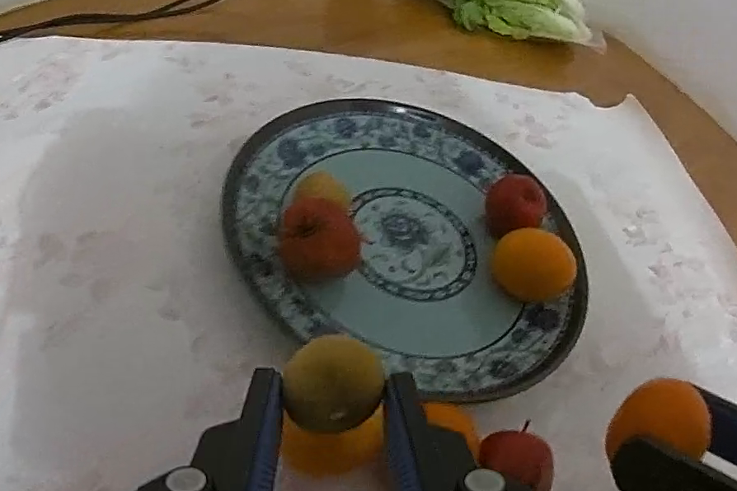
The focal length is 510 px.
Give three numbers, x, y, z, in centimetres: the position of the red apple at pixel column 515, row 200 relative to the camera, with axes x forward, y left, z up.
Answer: (22.8, -9.0, 2.7)
